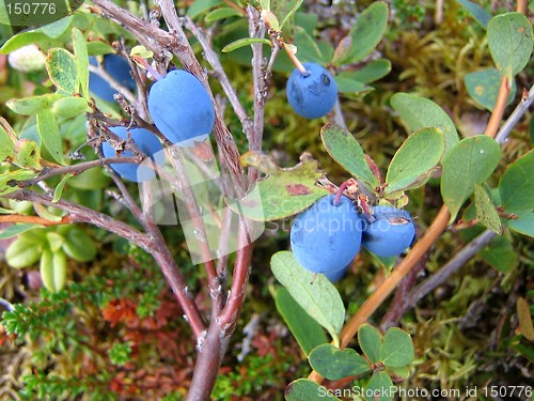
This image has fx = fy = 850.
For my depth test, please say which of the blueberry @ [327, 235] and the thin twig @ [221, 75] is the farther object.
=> the thin twig
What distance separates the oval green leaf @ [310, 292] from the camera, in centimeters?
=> about 12.3 cm
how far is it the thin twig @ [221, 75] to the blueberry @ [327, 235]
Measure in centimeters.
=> about 3.5 cm
